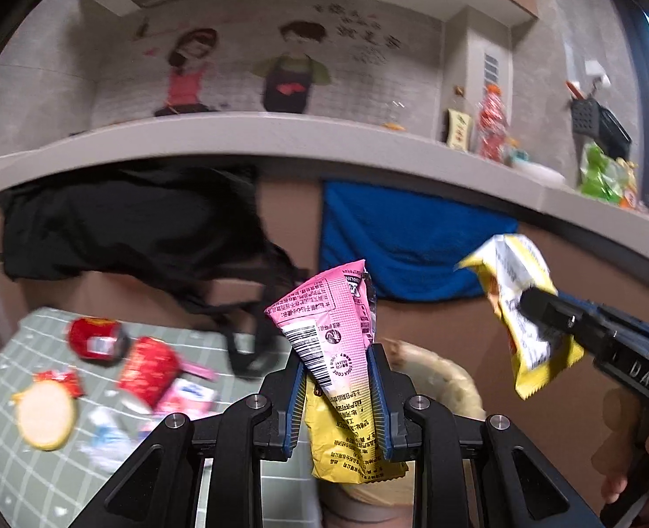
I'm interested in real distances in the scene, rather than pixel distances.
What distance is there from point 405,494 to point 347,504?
9.7 centimetres

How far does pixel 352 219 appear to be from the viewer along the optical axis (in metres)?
0.367

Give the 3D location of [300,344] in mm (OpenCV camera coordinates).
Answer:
(-9, 30, 97)

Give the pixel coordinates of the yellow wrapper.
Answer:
(520, 316)

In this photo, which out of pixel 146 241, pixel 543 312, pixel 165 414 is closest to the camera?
pixel 543 312

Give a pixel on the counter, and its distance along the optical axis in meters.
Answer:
(291, 136), 0.310 meters

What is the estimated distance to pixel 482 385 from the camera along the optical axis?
50.6 cm

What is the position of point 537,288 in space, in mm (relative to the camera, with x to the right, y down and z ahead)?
(124, 13, 122)

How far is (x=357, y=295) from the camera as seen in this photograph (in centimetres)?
11.2

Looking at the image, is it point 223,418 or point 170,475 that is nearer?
point 170,475

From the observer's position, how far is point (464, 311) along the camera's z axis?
456mm

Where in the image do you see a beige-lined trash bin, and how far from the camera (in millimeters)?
[441,382], 380 millimeters

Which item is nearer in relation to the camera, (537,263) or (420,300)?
(537,263)

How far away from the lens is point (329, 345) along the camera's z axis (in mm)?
98

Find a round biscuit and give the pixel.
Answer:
[45, 415]

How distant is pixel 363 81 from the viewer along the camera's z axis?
0.786m

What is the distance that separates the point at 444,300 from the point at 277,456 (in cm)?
44.2

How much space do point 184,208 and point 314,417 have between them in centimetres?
32.1

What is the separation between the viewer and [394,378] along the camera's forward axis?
0.280 ft

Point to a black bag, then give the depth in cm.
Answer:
(137, 228), 31.0 cm

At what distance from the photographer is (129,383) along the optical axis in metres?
0.223

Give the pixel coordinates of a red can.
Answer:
[96, 338]

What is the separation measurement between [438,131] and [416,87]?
0.185 meters
